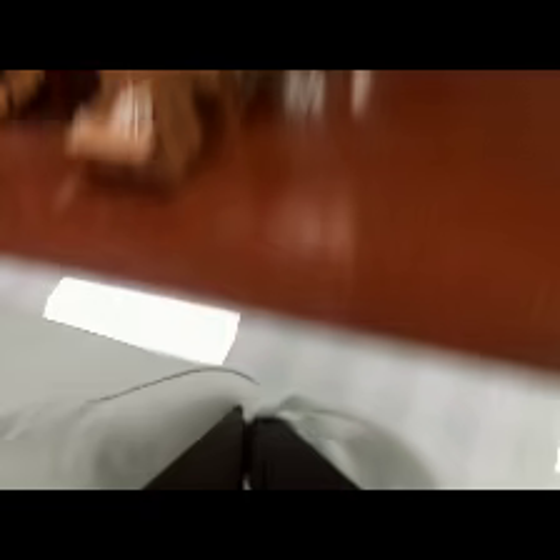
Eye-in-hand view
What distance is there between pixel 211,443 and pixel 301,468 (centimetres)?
2.7
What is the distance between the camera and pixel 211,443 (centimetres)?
15.7
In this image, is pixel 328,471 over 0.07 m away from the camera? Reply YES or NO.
YES
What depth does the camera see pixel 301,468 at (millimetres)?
143
